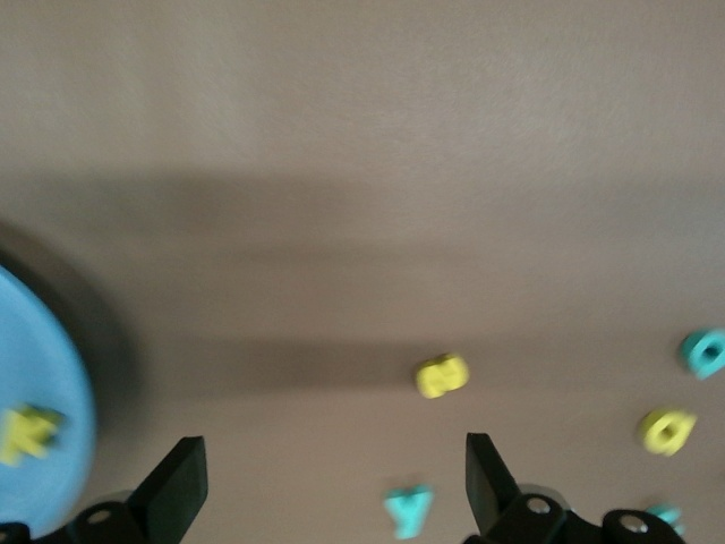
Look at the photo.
Q: Give me the range from the camera to the point at column 527, row 159. In metres, please.
A: About 0.223m
Q: In this picture, how far from the camera is the blue plate, in metres? If something is missing from the image, reply 'absent'.
A: About 0.229m
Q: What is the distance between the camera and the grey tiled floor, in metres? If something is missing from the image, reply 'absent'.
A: absent
